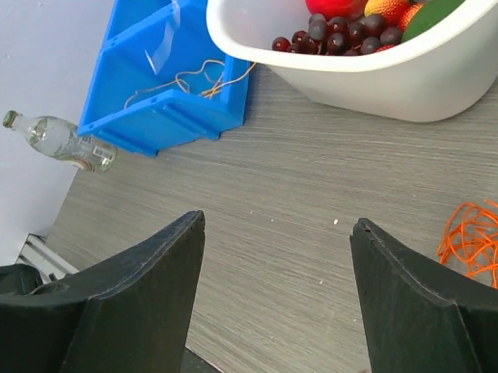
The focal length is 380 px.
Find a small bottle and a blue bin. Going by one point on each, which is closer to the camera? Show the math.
Small bottle: at (53, 136), depth ~ 58.8 cm
Blue bin: at (169, 117), depth ~ 47.0 cm
Compare the depths: 47.0 < 58.8
Closer: blue bin
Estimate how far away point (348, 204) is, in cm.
38.4
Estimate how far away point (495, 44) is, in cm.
28.2
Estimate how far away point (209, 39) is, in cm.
54.1
